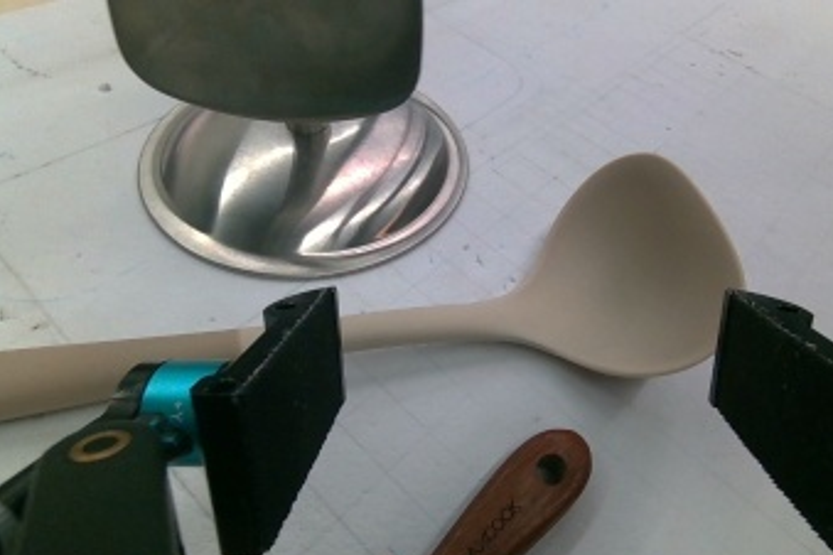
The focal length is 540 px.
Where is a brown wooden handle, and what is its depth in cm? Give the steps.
Pixel: (504, 516)
Opposite edges: (475, 497), (527, 549)
Apparent size = sqrt((527 - 475)**2 + (549 - 497)**2) = 74 px
Physical size ~ 2.1 cm
Depth = focal length * physical size / apparent size = 540 * 2.1 / 74 = 15.3 cm
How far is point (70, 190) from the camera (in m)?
0.22
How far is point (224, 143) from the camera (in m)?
0.24
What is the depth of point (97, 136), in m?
0.24
